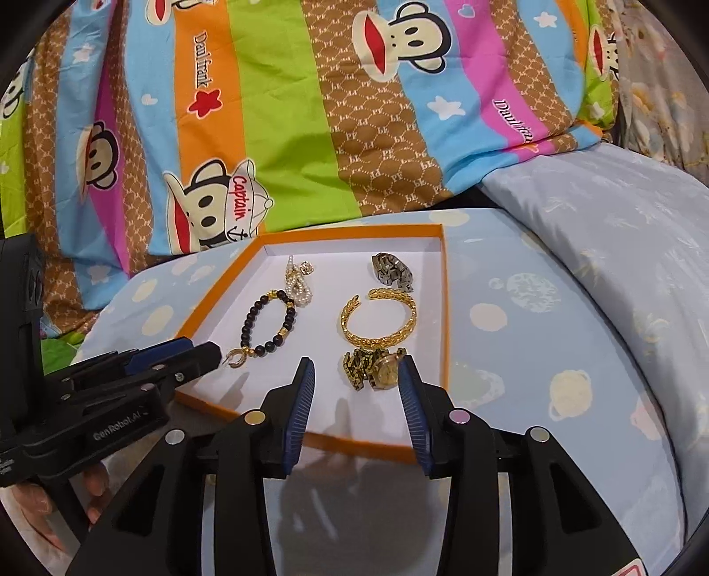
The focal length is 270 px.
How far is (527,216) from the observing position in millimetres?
253

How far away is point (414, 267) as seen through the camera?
25.2cm

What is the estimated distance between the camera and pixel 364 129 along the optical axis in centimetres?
37.4

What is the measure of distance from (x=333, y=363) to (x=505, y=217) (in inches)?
10.94

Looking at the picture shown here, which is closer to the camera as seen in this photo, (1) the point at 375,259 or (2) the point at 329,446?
(2) the point at 329,446

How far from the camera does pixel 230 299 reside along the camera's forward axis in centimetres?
25.8

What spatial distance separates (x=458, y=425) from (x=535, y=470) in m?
0.028

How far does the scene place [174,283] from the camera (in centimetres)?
32.4

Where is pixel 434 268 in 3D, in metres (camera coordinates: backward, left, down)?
(-0.246, -0.072, -0.027)

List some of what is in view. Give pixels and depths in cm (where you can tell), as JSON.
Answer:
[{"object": "gold bangle", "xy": [379, 324]}, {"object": "gold watch", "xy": [377, 370], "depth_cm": 16.1}, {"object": "orange box", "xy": [446, 310]}, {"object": "black bead bracelet", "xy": [268, 324]}, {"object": "silver watch", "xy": [392, 270], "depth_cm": 23.8}, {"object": "gold hoop earring", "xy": [235, 358]}]

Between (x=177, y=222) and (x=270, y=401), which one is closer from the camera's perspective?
(x=270, y=401)

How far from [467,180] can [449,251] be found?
0.492 ft

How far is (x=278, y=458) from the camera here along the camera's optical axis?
0.064 metres

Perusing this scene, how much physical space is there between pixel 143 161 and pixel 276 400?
1.986 ft

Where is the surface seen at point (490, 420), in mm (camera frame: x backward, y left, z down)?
(-135, -78, 71)

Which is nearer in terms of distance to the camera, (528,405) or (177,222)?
(528,405)

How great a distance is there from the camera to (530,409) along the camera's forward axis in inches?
5.19

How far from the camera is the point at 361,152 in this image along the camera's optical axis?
392 mm
